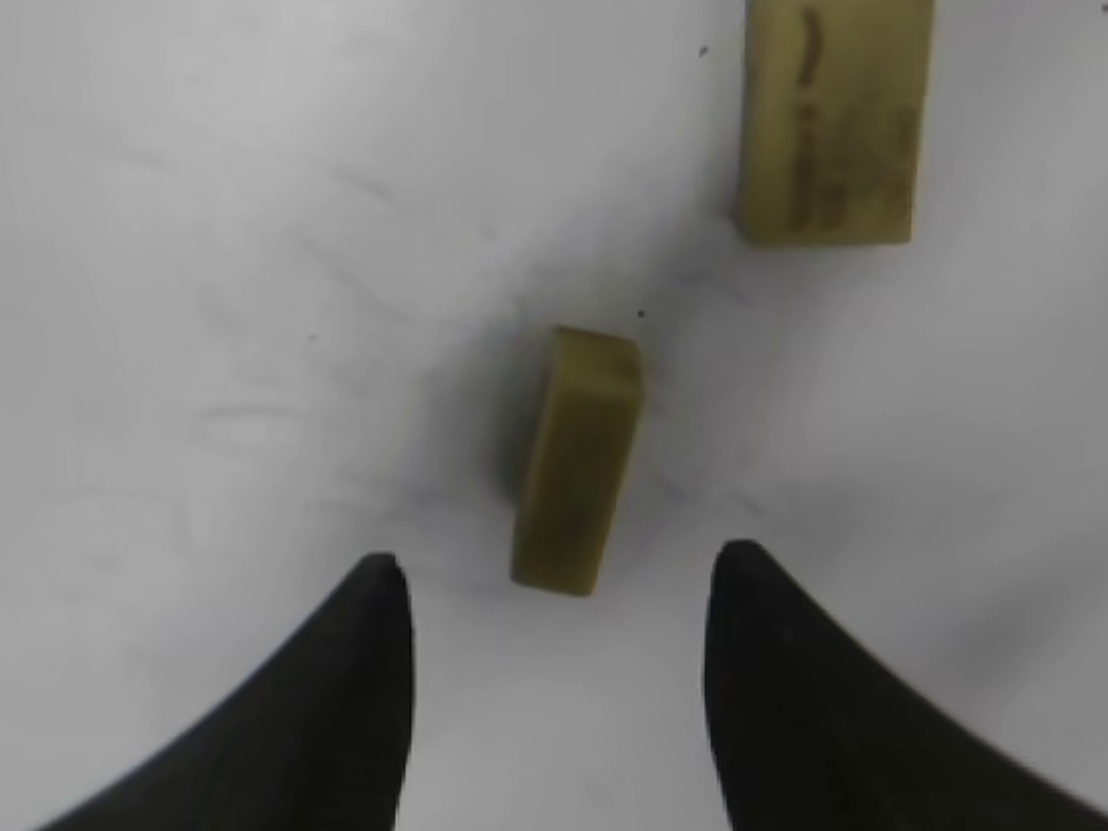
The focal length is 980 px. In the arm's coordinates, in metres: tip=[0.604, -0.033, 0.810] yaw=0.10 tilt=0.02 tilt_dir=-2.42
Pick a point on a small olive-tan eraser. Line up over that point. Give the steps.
Small olive-tan eraser: at (575, 460)
Where the gripper would land: (564, 541)
Gap right in the image ≈ 0.002 m
Gap up in the image ≈ 0.012 m
Image right, in the arm's axes = (cos(yaw), sin(yaw)) = (cos(0.10), sin(0.10)) = (0.995, 0.100)
Image up, in the arm's axes = (-sin(yaw), cos(yaw)) = (-0.100, 0.995)
Move = gap right × image right + gap up × image up = 0.002 × (0.995, 0.100) + 0.012 × (-0.100, 0.995) = (0.001, 0.012) m
Target = tip + move = (0.604, -0.033) + (0.001, 0.012) = (0.605, -0.021) m
Length of the move = √(0.001² + 0.012²) = 0.012 m
Lined up to begin with (within 0.02 m)? 0.012 < 0.02, so yes
